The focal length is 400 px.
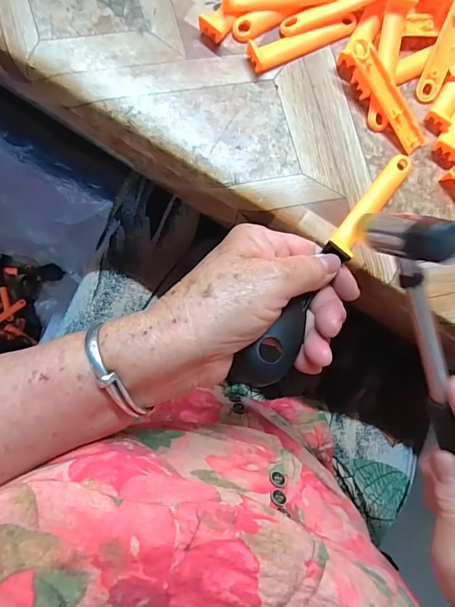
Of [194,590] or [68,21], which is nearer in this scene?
[194,590]

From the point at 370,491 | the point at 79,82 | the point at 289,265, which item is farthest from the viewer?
the point at 370,491

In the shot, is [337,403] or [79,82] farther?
[337,403]

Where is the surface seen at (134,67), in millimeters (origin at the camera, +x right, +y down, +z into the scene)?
(-58, -147, 252)

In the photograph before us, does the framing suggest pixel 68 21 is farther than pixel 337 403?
No

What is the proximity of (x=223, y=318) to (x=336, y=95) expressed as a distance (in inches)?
6.84

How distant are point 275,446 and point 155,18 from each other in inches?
11.78

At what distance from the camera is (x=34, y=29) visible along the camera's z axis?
0.807 ft

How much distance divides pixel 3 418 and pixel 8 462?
0.03m

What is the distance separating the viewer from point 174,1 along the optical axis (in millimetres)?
256

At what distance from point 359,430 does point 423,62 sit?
317mm

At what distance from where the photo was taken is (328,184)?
0.26 meters

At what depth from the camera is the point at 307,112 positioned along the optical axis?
260mm

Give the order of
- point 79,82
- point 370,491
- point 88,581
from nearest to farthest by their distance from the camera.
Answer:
point 88,581 < point 79,82 < point 370,491

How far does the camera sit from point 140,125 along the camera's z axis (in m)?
0.25

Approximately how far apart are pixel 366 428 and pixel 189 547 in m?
0.28

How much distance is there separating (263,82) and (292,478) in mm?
272

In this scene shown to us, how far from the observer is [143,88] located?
0.25 metres

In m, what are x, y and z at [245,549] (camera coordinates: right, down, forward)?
(0.008, 0.112, 0.184)

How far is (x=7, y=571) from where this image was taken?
15.0cm

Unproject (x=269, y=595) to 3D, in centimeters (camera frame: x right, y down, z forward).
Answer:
(1.9, 13.3, 18.4)

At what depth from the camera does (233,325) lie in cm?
20.1

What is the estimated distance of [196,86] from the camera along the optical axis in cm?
25.5
